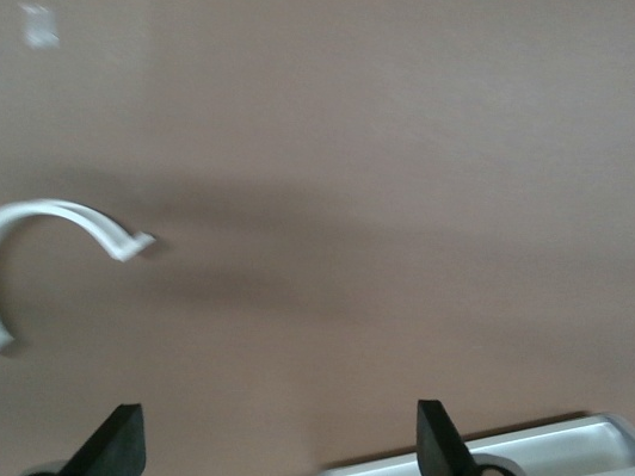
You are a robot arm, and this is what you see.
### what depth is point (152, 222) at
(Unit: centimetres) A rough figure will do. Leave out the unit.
40

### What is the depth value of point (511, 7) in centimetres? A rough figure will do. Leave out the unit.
36

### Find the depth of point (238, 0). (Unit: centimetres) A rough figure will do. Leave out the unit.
36

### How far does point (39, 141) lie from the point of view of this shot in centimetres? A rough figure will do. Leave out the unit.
39

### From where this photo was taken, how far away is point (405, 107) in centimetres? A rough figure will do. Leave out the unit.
37

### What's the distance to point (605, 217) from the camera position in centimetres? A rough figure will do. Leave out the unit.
39

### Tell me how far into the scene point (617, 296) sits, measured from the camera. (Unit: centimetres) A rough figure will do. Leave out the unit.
40

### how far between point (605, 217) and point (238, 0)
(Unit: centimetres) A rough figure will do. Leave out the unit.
35

